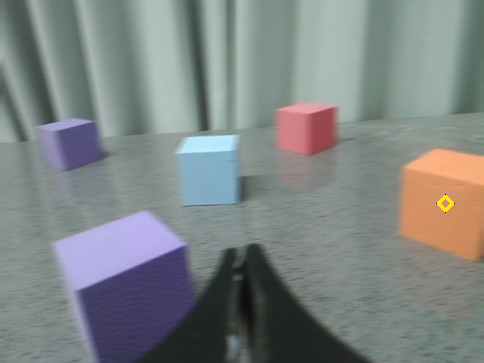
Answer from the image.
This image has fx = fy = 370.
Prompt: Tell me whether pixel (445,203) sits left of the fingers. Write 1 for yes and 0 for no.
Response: 0

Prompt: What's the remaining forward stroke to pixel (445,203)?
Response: Around 15.8 centimetres

